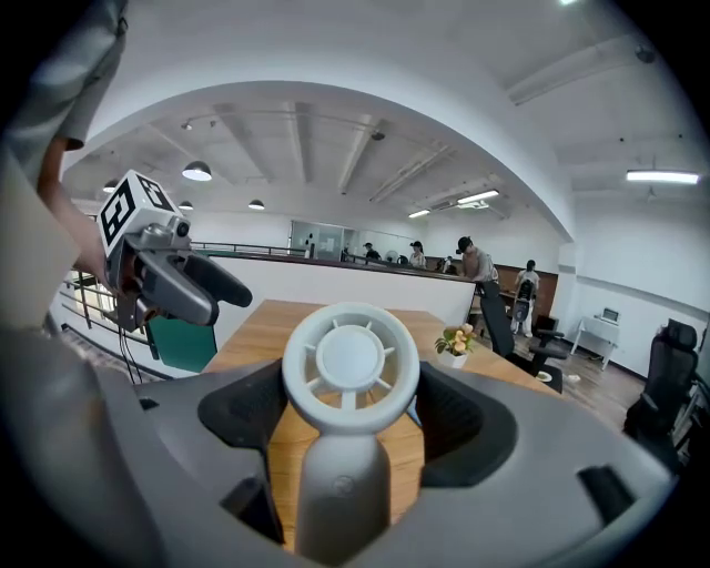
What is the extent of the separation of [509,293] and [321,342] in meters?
5.160

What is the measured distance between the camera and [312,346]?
0.262 ft

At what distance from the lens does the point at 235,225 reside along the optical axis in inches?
209.85

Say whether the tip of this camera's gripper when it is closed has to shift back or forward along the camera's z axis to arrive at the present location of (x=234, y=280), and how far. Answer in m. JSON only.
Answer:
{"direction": "forward", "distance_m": 0.087}

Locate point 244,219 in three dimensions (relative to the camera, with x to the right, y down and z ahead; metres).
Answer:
(-4.131, -2.288, 5.376)

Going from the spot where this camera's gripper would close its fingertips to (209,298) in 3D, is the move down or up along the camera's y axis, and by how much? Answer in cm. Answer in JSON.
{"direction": "up", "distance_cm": 3.7}

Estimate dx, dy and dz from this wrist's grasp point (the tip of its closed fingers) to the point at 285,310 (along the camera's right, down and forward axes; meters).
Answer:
(-0.333, 0.090, 0.666)

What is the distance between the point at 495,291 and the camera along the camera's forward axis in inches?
46.55

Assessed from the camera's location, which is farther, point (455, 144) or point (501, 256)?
point (501, 256)

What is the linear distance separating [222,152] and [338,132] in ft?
11.135

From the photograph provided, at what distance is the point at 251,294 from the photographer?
0.195 metres

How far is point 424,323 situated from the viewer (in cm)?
86.8

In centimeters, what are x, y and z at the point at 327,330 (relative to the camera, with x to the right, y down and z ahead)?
(-1.5, 2.7, 8.9)

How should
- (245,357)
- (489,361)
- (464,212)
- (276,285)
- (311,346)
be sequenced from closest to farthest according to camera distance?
(311,346) < (245,357) < (489,361) < (276,285) < (464,212)

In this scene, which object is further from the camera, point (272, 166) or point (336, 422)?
point (272, 166)

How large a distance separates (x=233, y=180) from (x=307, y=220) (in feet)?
10.936

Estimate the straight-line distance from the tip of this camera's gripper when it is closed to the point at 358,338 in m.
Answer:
0.038

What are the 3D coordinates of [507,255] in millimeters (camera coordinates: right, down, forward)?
(4235, -695, 3721)

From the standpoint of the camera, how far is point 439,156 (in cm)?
285.8

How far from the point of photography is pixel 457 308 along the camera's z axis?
3.884 feet

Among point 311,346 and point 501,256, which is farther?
point 501,256

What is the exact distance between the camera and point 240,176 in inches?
192.28

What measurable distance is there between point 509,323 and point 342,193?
6.068 m

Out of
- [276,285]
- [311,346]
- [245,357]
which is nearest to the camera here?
[311,346]

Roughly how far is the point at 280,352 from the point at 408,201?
7.023 metres

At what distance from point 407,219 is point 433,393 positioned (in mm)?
7340

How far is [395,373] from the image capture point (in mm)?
72
